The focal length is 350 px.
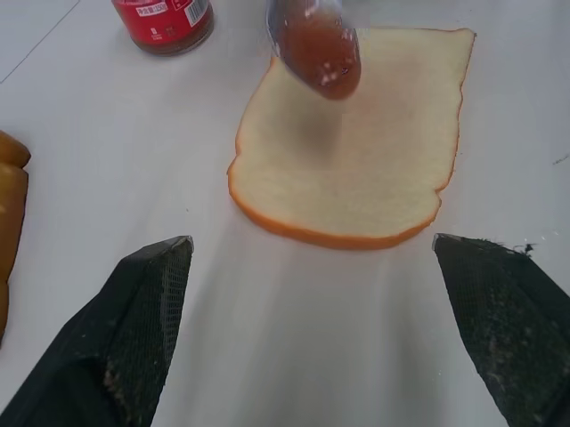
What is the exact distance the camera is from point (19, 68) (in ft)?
0.833

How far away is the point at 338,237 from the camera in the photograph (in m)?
0.147

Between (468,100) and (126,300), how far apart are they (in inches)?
7.25

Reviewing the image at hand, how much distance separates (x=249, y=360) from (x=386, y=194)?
8.9 centimetres

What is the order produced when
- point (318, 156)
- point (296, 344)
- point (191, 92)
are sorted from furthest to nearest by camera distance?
point (191, 92)
point (318, 156)
point (296, 344)

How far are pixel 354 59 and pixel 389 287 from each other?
3.49 inches

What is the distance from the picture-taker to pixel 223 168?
0.183 m

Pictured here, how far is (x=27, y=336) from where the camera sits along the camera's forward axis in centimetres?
16.0

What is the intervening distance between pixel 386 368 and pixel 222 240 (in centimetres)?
8.8

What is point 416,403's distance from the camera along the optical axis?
4.89 inches

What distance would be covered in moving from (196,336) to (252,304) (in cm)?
2.7

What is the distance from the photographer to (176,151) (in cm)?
19.3

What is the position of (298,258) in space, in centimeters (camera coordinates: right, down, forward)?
(0.6, 1.9, 15.6)

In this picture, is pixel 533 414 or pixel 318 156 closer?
pixel 533 414

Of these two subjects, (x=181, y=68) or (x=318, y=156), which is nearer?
(x=318, y=156)

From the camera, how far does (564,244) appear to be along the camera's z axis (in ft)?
0.461

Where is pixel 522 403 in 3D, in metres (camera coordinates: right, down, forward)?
(0.045, 0.035, 0.065)

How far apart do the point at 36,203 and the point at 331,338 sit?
6.89 inches

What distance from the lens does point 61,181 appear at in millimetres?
198

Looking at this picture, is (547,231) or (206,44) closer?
(547,231)

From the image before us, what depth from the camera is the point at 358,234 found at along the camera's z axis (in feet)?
0.477

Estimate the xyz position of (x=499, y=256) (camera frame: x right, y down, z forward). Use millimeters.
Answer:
(47, 9, 76)

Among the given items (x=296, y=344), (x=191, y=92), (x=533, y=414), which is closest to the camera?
(x=533, y=414)
